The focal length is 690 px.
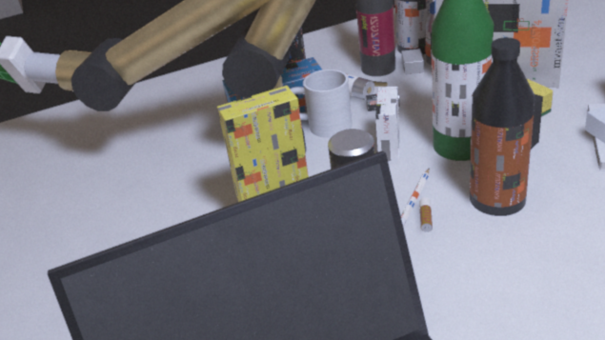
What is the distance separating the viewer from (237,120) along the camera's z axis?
0.81m

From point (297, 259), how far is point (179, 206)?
347mm

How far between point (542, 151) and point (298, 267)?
463 mm

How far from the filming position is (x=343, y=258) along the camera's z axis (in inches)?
26.22

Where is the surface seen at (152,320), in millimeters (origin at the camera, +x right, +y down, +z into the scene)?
(-134, 135, 614)

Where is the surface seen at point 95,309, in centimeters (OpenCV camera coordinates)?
(-18.1, 12.2, 59.5)

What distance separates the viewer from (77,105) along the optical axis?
122.6cm

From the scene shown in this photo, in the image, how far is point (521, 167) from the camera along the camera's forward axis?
0.82m

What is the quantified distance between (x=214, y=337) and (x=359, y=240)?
6.48 inches

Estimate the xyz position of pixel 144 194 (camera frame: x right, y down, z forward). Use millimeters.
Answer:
(-229, 36, 983)

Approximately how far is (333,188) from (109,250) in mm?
212

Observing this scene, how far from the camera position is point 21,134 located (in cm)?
116.5

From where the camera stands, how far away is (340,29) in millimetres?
1344

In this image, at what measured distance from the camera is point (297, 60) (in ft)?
3.82

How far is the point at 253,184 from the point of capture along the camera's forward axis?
2.858ft

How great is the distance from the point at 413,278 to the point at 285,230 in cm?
14.7

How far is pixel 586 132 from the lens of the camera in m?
0.98
